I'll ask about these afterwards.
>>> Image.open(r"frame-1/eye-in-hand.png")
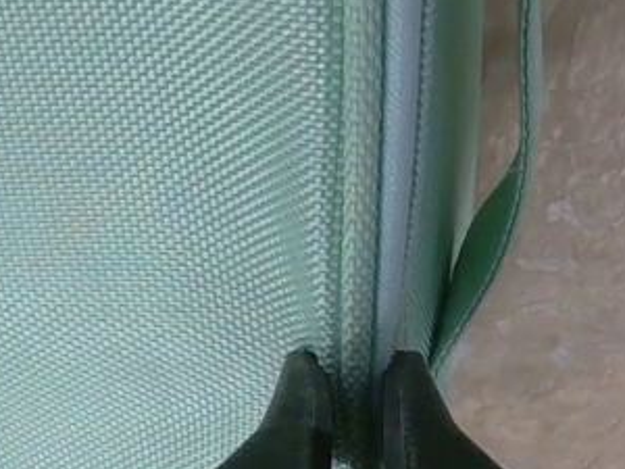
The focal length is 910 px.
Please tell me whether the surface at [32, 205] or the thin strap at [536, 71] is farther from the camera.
the thin strap at [536, 71]
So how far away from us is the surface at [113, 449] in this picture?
about 17.0 centimetres
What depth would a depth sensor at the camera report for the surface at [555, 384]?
about 23.5 centimetres
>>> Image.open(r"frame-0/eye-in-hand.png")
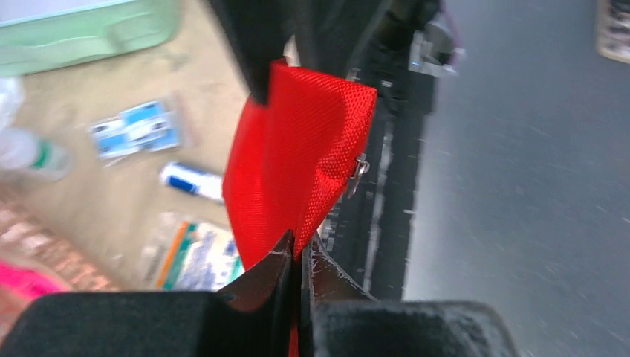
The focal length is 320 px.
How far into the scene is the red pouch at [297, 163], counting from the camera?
about 12.9 centimetres
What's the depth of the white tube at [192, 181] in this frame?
about 37.8 centimetres
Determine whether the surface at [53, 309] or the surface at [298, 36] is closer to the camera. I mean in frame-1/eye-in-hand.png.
the surface at [298, 36]
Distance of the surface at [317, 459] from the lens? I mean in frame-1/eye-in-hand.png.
about 9.8 centimetres
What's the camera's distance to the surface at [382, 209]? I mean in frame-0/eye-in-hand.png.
about 41.6 centimetres
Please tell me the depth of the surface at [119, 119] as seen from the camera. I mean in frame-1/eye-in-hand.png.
about 13.8 centimetres
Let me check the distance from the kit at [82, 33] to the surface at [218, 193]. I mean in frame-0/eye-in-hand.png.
about 25.3 centimetres
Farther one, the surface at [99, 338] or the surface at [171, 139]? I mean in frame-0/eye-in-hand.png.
the surface at [171, 139]
